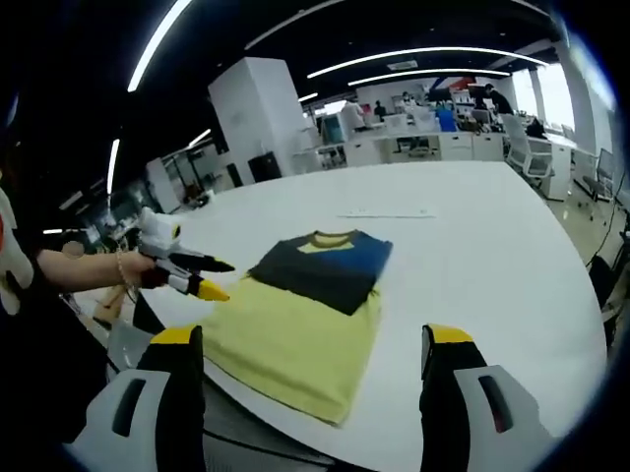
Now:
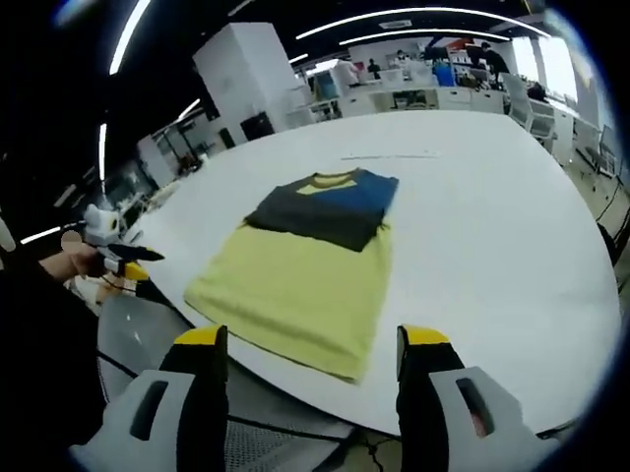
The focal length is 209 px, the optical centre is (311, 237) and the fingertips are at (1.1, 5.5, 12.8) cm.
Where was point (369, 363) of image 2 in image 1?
[351, 411]
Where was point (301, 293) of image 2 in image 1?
[296, 348]
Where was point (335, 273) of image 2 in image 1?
[327, 334]
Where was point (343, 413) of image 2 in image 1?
[325, 450]
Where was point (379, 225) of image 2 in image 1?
[370, 291]
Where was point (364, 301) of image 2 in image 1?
[351, 359]
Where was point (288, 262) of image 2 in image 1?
[287, 319]
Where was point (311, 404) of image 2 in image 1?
[297, 440]
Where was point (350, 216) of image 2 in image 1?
[345, 280]
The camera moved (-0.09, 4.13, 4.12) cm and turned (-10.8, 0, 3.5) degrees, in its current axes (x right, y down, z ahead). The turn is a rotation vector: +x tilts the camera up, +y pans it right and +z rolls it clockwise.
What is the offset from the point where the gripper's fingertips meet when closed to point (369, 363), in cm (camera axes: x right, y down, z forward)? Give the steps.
Match in image 1: (351, 411)
Lens distortion: too large to triangulate
Estimated depth: about 18.9 cm
Right of the camera: about 6.3 cm
Down from the camera: about 13.6 cm
From the fingertips = (right, down, depth) - fingertips = (6.3, 13.6, 18.9) - (1.1, 5.5, 12.8) = (5.2, 8.1, 6.1) cm
Between the fingers? no
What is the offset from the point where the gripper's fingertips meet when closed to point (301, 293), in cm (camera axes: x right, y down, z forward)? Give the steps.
Match in image 1: (296, 348)
Lens distortion: small
Corrected for the turn = (296, 348) rotated by (10.8, 0, -3.5) degrees = (302, 302)
Parallax in y = 302 - 293 = 9 px, too small to triangulate
Estimated depth: about 28.8 cm
Right of the camera: about -1.3 cm
Down from the camera: about 8.0 cm
From the fingertips = (right, down, depth) - fingertips = (-1.3, 8.0, 28.8) - (1.1, 5.5, 12.8) = (-2.4, 2.5, 16.0) cm
Between the fingers? no
